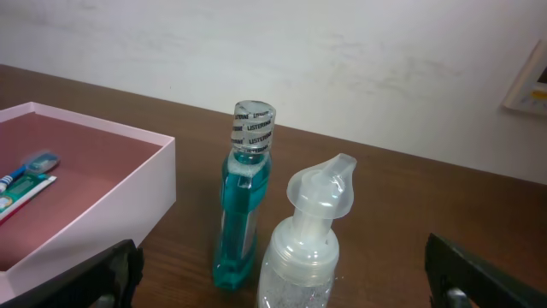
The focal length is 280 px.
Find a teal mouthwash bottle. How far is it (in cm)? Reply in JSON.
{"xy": [248, 162], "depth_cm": 21.0}
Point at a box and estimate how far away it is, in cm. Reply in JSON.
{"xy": [101, 206], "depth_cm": 21.3}
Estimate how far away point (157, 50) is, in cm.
59.8
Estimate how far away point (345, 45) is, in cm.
52.6
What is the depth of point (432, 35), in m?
0.49
